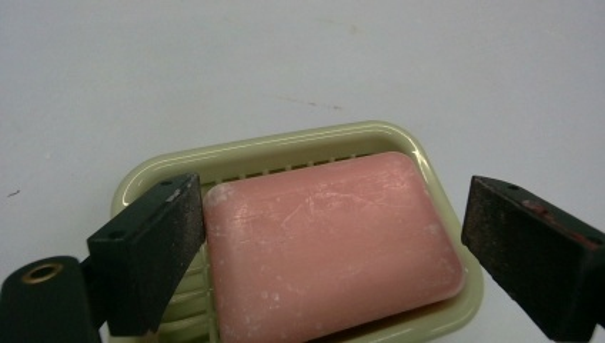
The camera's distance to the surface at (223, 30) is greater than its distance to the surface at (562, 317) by 13.6 centimetres.
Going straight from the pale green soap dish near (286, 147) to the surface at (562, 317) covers 9.5 centimetres.
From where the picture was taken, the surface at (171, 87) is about 17.3 centimetres away.
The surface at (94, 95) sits 16.6 centimetres from the camera.
